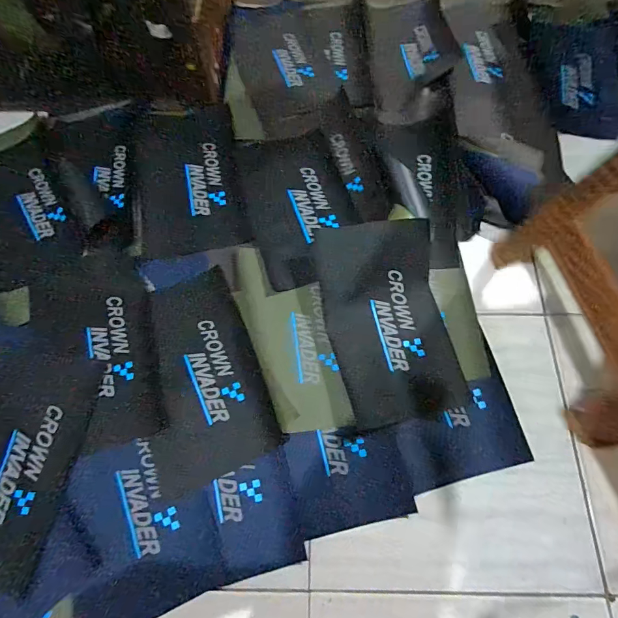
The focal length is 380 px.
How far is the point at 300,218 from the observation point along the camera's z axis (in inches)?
28.71

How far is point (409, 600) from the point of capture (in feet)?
1.707

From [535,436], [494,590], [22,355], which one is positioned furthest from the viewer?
[22,355]

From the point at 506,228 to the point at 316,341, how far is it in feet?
1.324

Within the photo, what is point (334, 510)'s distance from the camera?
557 mm

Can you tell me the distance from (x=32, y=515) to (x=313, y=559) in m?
0.420

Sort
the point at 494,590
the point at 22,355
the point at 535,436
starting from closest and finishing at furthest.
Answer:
1. the point at 494,590
2. the point at 535,436
3. the point at 22,355

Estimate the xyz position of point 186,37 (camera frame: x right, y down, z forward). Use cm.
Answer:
(-23.7, -52.3, 73.8)

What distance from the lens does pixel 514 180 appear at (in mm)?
681

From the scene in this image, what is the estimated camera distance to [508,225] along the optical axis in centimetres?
69.3

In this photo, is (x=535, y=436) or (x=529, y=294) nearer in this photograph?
(x=535, y=436)

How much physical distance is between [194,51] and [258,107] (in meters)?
0.158

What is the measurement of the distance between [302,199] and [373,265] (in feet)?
0.678

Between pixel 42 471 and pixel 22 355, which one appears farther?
pixel 22 355

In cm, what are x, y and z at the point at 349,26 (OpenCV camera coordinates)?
(9.5, -66.8, 90.7)

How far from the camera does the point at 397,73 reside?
84.6 cm

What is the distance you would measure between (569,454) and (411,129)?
646 mm

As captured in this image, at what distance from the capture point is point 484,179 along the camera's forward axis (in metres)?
0.703

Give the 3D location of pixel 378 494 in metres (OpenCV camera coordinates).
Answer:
(0.102, 0.273, 0.565)

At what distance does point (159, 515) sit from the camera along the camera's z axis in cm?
55.6

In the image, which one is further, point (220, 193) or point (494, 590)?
point (220, 193)

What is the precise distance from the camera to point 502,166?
0.689m

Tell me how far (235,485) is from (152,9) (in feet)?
2.706
